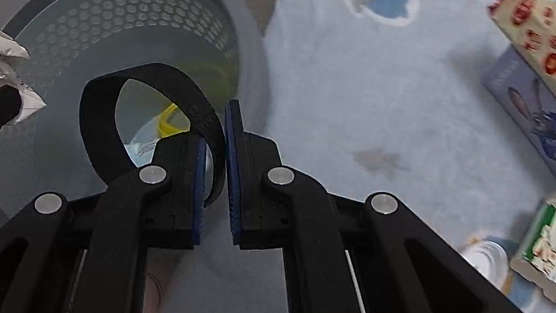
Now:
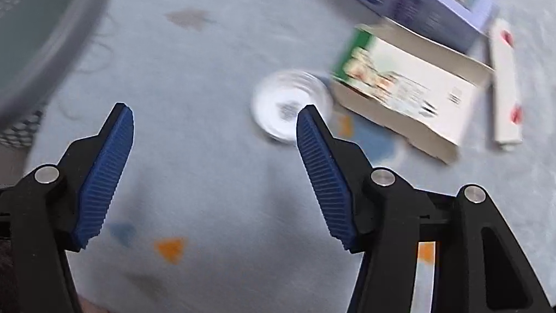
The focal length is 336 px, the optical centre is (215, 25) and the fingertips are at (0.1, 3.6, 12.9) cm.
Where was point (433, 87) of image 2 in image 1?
out of view
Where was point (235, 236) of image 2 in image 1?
out of view
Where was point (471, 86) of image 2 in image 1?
out of view
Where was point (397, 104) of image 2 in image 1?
[555, 275]
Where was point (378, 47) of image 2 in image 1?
out of view
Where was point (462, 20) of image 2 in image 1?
out of view
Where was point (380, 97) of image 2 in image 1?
[546, 270]
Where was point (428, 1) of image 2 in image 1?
out of view
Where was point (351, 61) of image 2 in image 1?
[538, 240]
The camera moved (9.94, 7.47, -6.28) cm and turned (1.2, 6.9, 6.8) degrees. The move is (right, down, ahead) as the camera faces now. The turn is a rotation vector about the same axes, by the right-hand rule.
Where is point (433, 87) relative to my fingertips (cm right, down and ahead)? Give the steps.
Match in image 1: out of view, so can't triangulate
Depth by eye: about 14.3 cm
Right of the camera: about 11.1 cm
Down from the camera: about 3.1 cm
Offset = (right, down, depth) - fingertips = (11.1, 3.1, 14.3) - (0.1, 3.6, 12.9) = (11.0, -0.5, 1.4) cm
Would closing now pinch that exact spot? no
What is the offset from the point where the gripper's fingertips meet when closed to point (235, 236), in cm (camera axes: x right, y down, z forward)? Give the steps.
Match in image 1: out of view, so can't triangulate
Depth by eye: about 14.5 cm
Right of the camera: about 1.0 cm
Down from the camera: about 10.6 cm
Offset = (right, down, depth) - fingertips = (1.0, 10.6, 14.5) - (0.1, 3.6, 12.9) = (0.9, 7.0, 1.6) cm
Would closing now pinch that exact spot? no
